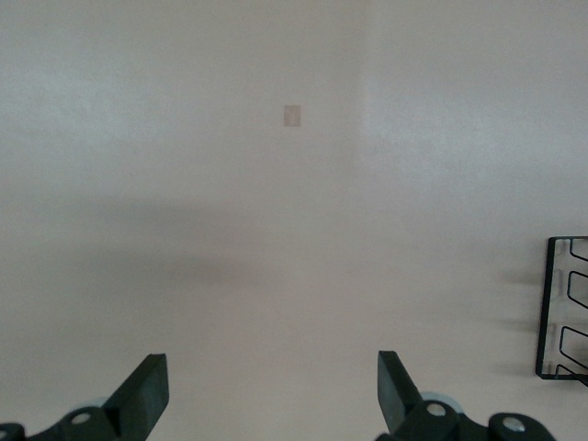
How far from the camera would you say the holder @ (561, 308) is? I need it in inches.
About 21 in from the camera.
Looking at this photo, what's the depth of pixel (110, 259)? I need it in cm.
It's about 54 cm away.
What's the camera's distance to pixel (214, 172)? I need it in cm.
Around 52 cm.
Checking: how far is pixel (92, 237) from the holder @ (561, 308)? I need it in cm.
Straight line: 73 cm.
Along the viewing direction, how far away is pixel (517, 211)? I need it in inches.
Somewhere near 21 in.
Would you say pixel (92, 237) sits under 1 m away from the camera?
Yes
